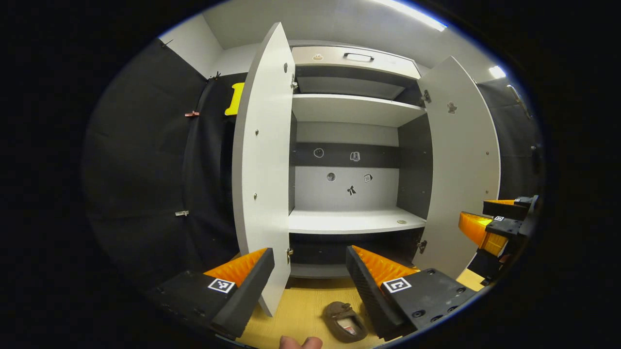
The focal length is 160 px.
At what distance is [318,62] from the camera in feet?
1.428

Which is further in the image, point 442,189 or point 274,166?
point 442,189

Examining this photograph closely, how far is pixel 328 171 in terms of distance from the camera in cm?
69.4

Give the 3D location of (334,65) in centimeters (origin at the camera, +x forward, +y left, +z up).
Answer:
(44.0, -9.1, 48.1)

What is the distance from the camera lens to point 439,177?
1.190 ft

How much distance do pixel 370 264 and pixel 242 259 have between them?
0.114 meters

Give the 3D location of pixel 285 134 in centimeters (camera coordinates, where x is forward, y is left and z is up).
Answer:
(37.7, 6.4, 11.9)

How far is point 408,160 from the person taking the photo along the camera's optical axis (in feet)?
1.911

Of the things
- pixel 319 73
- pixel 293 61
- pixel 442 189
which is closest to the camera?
pixel 442 189

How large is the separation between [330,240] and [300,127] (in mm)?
621

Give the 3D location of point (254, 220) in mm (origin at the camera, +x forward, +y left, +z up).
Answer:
(201, 78, -70)

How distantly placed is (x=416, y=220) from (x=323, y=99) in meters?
0.566

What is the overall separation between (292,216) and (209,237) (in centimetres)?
72.4

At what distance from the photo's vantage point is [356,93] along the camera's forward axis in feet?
2.174

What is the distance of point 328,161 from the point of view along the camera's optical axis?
69.1cm

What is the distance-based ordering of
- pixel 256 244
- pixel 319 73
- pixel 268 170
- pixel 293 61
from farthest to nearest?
pixel 319 73 → pixel 293 61 → pixel 268 170 → pixel 256 244

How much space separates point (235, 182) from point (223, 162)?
0.870 m

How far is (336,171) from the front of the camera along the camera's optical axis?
692 mm

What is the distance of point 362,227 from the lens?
42.5cm

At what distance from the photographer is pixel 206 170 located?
84.2cm

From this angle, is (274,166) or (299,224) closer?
(274,166)

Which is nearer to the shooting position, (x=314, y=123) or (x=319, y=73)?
(x=319, y=73)

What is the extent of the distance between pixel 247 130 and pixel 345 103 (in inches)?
16.74
